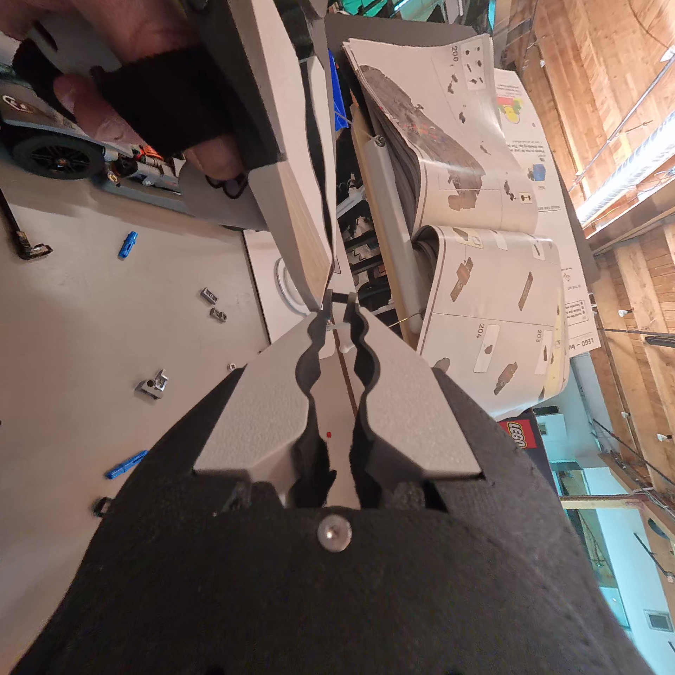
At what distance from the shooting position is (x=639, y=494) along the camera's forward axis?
488.5 cm

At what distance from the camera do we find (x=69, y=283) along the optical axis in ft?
0.587

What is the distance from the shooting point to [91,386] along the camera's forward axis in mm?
176

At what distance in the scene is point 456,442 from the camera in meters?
0.070

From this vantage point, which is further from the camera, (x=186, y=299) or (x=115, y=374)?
(x=186, y=299)

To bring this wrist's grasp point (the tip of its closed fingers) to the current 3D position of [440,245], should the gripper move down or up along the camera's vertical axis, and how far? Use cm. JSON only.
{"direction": "up", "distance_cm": 6.8}

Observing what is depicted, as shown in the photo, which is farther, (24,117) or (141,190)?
(141,190)

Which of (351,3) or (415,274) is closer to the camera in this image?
(415,274)

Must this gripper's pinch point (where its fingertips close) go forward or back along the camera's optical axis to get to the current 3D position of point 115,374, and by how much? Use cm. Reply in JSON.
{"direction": "forward", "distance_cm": 3.7}

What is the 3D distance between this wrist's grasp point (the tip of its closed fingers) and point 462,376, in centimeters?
21.1

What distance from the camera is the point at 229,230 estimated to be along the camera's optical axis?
0.325 metres

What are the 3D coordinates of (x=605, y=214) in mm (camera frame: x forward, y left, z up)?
(3703, -3510, 1607)

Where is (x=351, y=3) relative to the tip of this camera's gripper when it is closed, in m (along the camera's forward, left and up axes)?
(2.170, -0.116, 2.725)

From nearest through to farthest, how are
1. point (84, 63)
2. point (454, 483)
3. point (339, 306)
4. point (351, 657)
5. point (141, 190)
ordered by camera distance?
point (351, 657) → point (454, 483) → point (84, 63) → point (141, 190) → point (339, 306)

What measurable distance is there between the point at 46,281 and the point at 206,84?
0.544 feet

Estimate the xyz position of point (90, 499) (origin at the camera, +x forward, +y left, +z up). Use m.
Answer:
(0.162, 0.142, -0.093)

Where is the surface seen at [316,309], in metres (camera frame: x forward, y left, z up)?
(0.135, 0.010, 0.014)

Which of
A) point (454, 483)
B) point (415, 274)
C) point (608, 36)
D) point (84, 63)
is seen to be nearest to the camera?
point (454, 483)

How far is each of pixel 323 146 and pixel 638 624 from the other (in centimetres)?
782.7

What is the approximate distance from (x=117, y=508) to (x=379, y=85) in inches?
16.16

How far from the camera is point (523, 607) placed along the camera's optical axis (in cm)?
4.1

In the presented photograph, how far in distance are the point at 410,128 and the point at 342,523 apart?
355mm

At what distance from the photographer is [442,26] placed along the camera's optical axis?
1.322 ft

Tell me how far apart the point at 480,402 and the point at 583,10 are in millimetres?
6007

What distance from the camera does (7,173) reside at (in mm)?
166

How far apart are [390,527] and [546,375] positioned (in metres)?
0.387

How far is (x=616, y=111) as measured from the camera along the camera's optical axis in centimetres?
344.2
